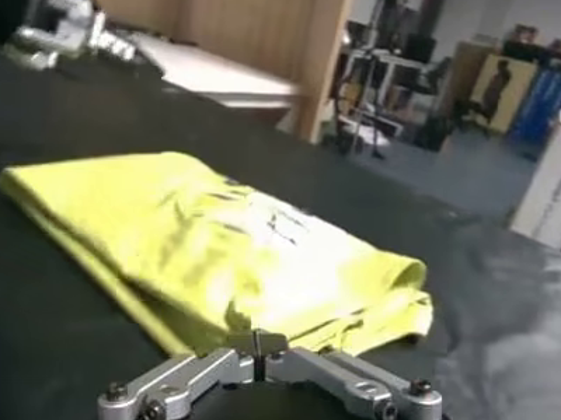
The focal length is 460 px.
Point x=485, y=340 or point x=485, y=263, farther from camera?
point x=485, y=263
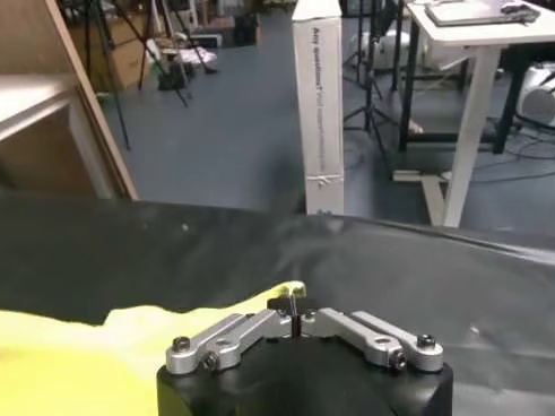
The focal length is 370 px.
Point x=444, y=112 or the tall white cardboard box at x=317, y=103, farther from camera?
point x=444, y=112
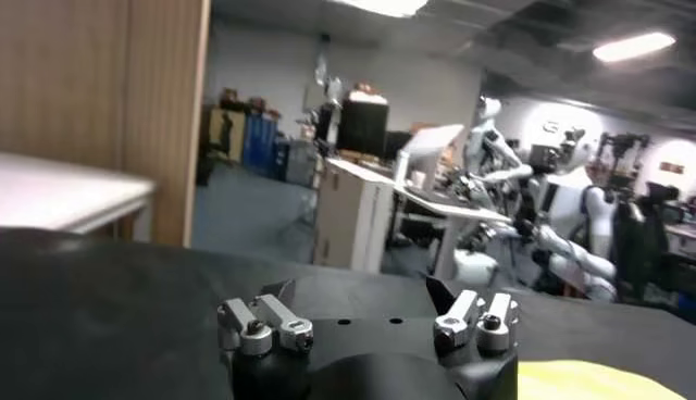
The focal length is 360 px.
Point x=568, y=203 or point x=462, y=109, farther from camera?
point x=462, y=109
